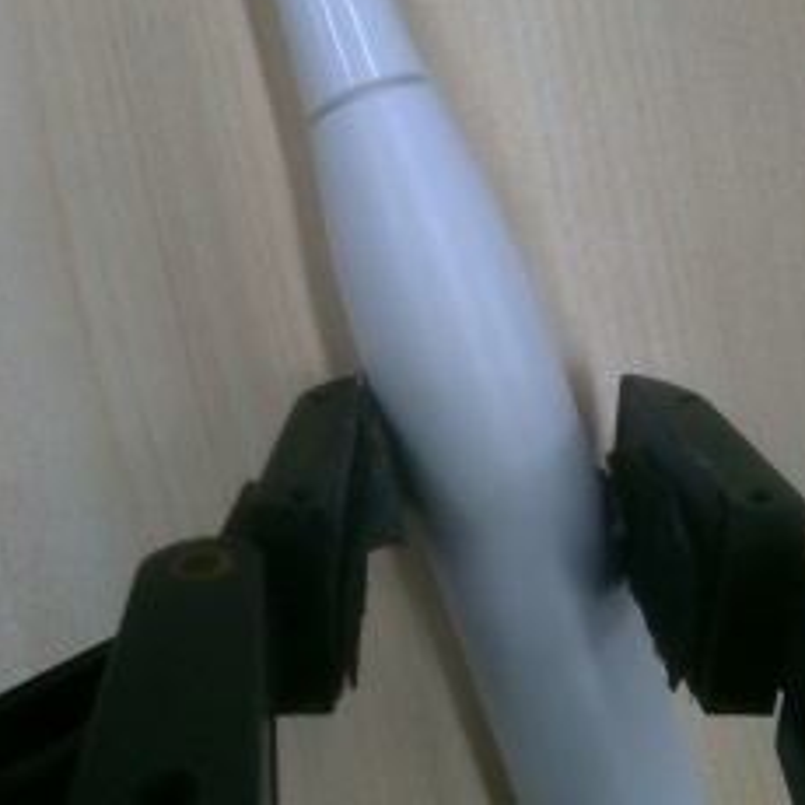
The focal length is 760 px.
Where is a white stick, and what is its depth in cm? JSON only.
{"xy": [463, 365], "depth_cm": 8.8}
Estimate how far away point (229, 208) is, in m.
0.11
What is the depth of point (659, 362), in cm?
12.3
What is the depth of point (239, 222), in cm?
11.2
